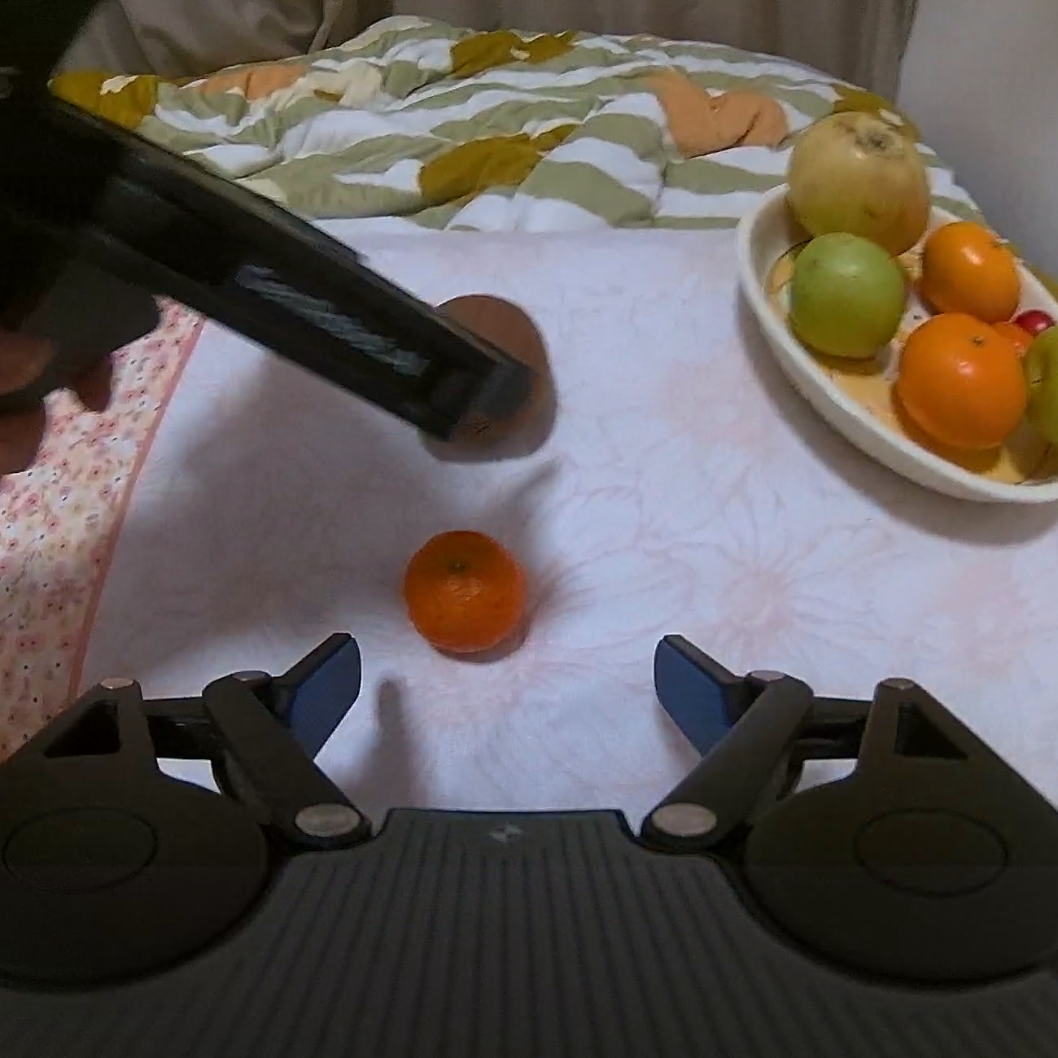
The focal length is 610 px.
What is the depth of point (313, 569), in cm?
20.3
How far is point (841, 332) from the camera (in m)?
0.208
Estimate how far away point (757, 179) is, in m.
0.634
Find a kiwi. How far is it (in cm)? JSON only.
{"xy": [523, 338], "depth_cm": 20.4}
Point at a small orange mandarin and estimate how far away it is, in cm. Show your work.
Position in the image: (464, 590)
Edges: (430, 540), (500, 645)
Span in the image = √((500 − 430)² + (645 − 540)²) = 126 px
Real span ≈ 3.7 cm
Distance from the camera = focal length × real span ÷ span in the image = 610 × 3.7 ÷ 126 = 17.9 cm
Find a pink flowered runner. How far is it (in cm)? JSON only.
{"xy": [6, 529], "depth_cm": 22.3}
